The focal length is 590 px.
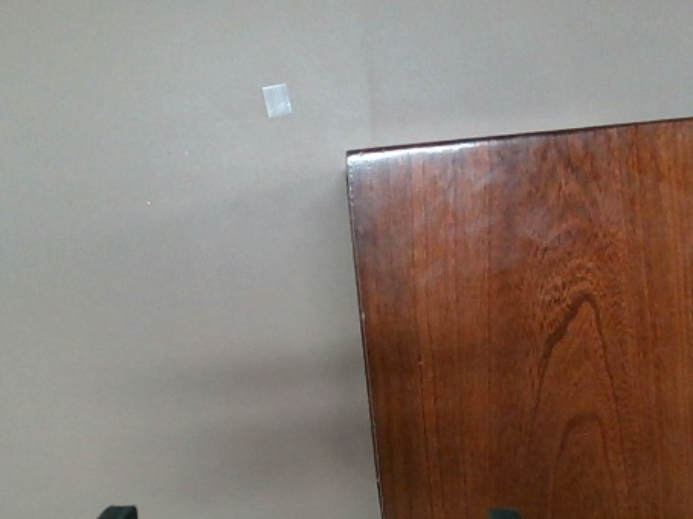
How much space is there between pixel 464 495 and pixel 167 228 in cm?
38.5

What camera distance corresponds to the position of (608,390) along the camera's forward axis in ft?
1.372

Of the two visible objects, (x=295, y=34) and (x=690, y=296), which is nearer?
(x=690, y=296)

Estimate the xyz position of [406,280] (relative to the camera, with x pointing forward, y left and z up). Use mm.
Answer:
(408, -42, -15)

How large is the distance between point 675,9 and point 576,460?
1.522 ft

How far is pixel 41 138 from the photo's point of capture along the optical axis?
59.6 cm

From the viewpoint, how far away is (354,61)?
0.597 m

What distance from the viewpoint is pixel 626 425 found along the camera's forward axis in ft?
1.381

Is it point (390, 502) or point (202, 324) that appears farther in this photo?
point (202, 324)

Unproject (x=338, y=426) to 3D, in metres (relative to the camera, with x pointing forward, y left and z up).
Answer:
(0.626, 0.009, -0.180)

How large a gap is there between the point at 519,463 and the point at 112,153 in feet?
1.559

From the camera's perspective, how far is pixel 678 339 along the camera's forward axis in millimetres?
416

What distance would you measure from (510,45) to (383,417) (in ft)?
1.306

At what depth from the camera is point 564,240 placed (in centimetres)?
40.9

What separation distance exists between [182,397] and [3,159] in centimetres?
29.9

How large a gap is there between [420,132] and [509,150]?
0.212 metres

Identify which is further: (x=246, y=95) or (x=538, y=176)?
(x=246, y=95)

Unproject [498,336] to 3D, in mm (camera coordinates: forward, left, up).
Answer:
(413, -107, -55)

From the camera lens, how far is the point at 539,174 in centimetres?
40.5

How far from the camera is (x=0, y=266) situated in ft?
1.983

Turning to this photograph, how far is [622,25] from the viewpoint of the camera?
1.973ft
